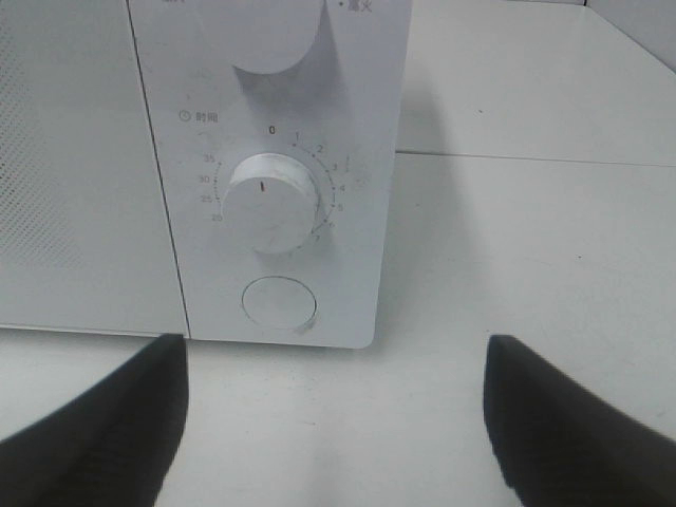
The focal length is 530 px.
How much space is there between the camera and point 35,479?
6.3 centimetres

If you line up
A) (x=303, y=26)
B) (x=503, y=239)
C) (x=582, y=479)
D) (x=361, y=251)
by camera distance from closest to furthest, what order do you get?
(x=582, y=479), (x=303, y=26), (x=361, y=251), (x=503, y=239)

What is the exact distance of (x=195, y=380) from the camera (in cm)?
27.1

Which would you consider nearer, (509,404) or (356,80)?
(509,404)

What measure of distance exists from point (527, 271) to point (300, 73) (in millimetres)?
233

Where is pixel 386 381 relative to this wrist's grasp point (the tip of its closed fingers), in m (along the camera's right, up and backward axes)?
(0.025, -0.046, -0.155)

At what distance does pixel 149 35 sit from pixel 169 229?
0.083 meters

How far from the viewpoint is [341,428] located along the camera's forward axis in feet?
0.830

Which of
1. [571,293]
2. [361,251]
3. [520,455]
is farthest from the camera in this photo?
[571,293]

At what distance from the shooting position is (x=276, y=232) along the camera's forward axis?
0.679 ft

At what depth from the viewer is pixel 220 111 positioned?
0.643 ft

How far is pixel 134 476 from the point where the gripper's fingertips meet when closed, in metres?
0.047

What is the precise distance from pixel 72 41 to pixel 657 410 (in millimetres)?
310

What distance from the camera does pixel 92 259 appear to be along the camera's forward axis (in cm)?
24.3

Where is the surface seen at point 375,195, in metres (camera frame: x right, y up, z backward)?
(0.015, 0.015, -0.215)

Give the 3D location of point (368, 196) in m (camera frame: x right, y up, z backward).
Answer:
(0.012, 0.015, -0.215)

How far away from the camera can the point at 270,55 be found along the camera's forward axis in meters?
0.166

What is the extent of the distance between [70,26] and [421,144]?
0.359m

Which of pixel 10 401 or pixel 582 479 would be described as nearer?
pixel 582 479

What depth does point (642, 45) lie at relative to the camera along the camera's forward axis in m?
0.775

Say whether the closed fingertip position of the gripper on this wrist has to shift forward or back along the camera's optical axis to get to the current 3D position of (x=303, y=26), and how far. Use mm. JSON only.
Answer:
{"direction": "forward", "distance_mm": 41}

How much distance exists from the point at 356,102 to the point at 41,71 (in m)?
0.114

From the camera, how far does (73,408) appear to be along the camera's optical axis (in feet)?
0.275

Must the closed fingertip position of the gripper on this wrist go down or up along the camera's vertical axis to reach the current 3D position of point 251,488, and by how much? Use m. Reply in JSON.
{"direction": "down", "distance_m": 0.078}

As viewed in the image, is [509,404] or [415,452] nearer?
[509,404]

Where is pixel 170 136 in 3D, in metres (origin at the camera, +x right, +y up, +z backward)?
(-0.065, 0.037, -0.204)

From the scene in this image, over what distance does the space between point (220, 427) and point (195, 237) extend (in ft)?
0.302
